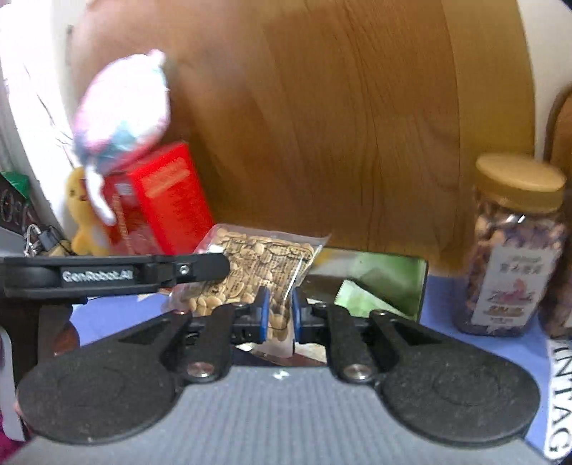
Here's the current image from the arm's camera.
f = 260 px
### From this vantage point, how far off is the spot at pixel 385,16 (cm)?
It's about 16.0 centimeters away.

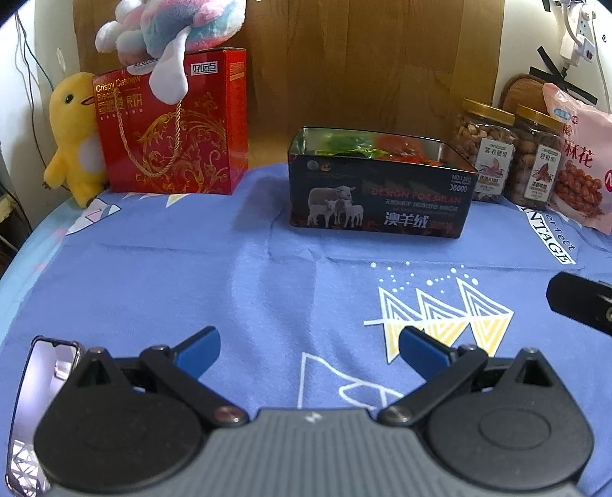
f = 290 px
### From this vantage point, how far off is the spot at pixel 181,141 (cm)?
It's about 30.9 centimeters away.

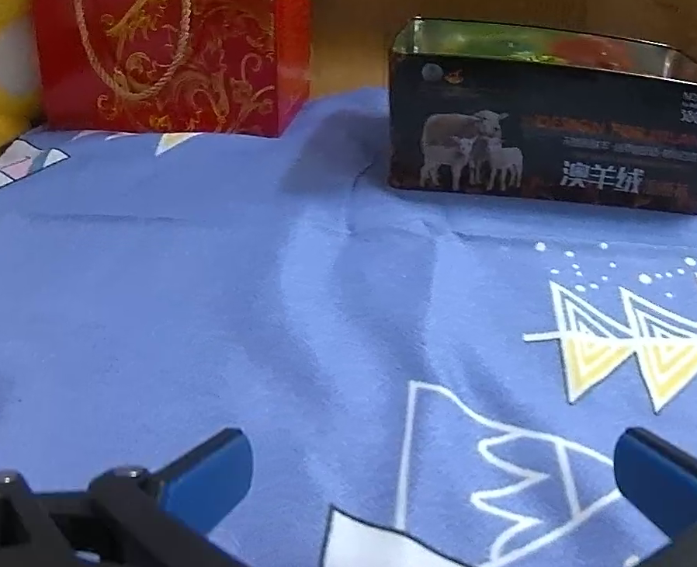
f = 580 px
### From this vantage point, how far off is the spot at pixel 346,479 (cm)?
It's about 18.3 centimeters away.

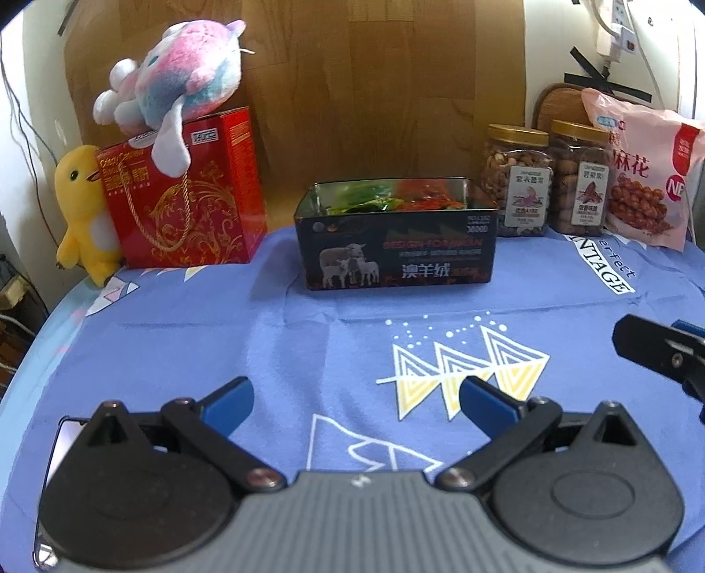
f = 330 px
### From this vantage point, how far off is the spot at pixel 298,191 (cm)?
It's about 48.0 centimeters away.

